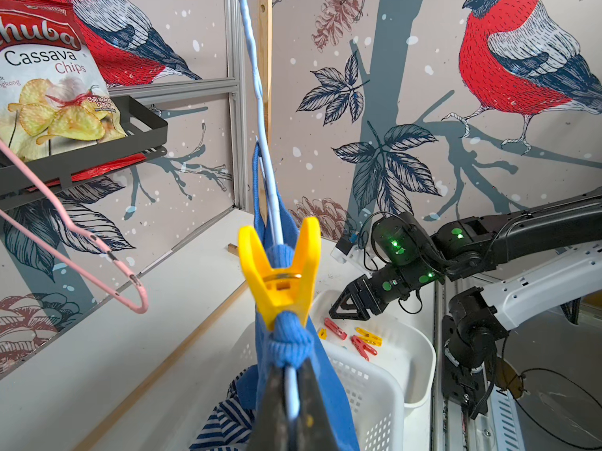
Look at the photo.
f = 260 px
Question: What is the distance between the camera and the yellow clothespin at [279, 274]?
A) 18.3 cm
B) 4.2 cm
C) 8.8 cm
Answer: C

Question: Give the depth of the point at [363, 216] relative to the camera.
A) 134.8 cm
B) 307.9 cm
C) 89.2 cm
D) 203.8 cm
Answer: C

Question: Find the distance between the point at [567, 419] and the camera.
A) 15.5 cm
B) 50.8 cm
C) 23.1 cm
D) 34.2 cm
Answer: B

